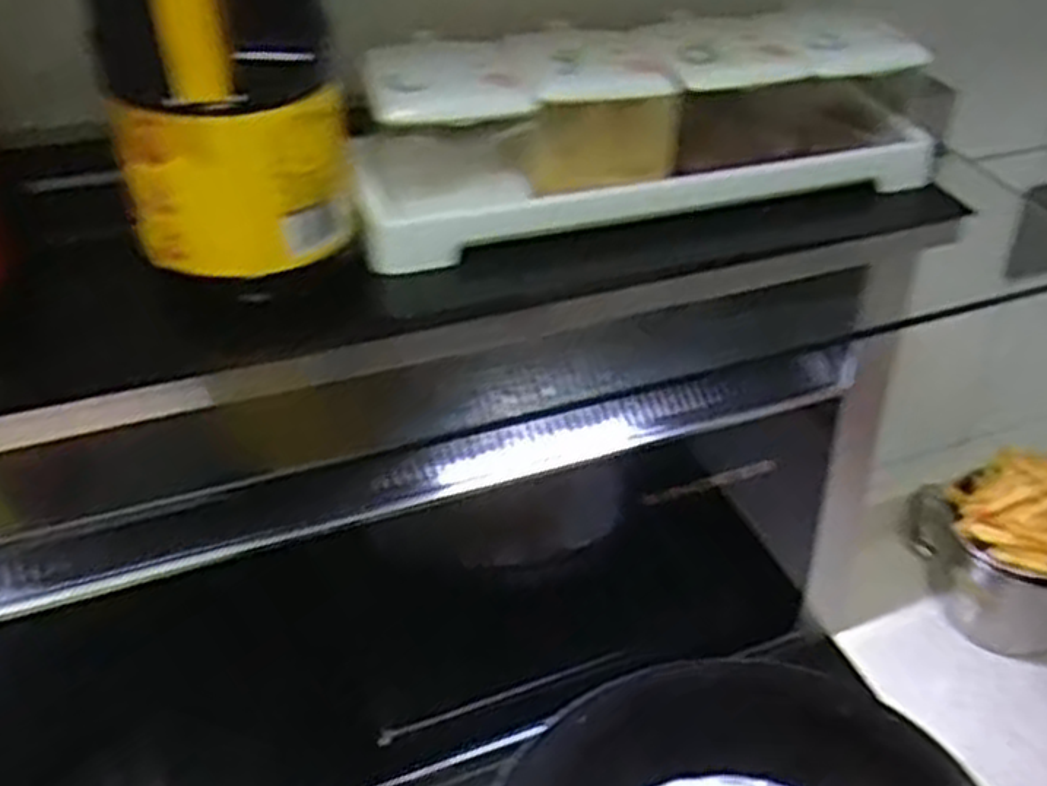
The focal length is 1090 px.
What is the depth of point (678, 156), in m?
0.529
